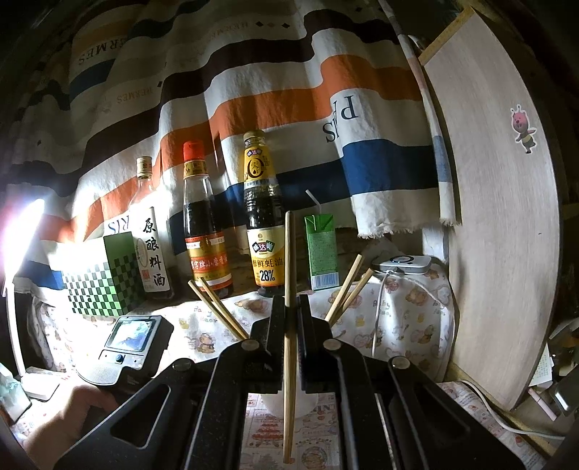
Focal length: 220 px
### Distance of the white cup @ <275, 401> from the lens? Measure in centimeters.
roughly 22.9 centimeters

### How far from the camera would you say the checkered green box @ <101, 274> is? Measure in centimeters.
roughly 26.3 centimeters

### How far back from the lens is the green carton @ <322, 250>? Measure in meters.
roughly 0.313 meters

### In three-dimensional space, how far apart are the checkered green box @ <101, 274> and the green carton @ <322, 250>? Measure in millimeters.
roughly 360 millimeters

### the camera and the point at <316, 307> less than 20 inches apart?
yes

